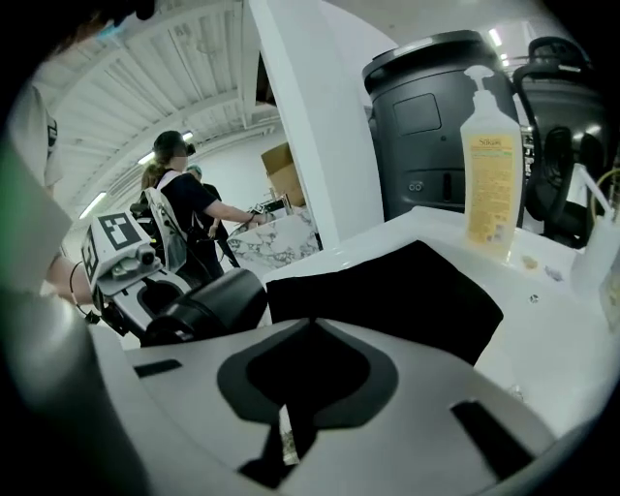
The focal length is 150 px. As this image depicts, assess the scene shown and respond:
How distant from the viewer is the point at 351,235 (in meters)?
0.568

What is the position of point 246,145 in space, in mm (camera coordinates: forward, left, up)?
(3090, 1676, 2604)

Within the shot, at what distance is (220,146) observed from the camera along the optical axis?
285.4cm

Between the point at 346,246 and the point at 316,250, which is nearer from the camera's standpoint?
the point at 346,246

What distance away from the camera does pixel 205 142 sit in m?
2.698

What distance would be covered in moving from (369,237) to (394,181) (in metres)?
0.385

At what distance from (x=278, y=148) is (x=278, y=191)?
45.9 cm

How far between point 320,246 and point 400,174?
1.886 ft

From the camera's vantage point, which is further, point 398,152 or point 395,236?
point 398,152

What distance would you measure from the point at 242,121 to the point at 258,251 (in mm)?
3726

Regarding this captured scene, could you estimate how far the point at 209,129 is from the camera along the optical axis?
2.365 metres

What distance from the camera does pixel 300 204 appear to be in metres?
1.662

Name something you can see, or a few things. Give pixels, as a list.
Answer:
- yellow soap bottle [491, 184]
- bag [407, 292]
- dark bin [437, 125]

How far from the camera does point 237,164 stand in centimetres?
318.5

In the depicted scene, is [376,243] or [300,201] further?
[300,201]

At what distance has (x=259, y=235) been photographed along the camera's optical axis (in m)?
0.746

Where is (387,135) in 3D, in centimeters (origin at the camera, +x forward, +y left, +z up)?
(45.9, -30.1, 45.1)

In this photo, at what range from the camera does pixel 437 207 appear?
1.375ft
